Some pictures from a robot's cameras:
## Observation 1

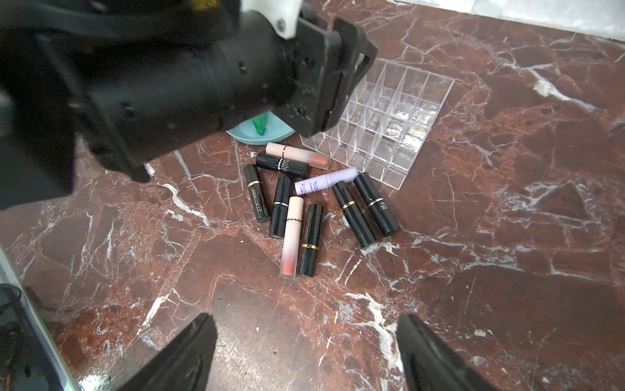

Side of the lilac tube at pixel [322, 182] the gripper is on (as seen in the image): left
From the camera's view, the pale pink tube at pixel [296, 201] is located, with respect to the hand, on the left.
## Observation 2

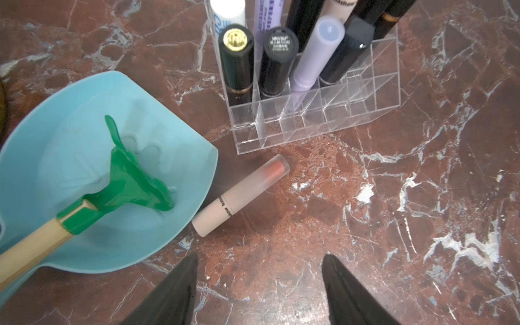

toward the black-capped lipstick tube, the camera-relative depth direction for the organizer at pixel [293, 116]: closer
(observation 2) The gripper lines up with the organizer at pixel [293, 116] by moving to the right.
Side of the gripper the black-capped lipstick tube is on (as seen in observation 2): left
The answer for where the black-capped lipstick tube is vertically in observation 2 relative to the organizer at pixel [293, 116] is up.
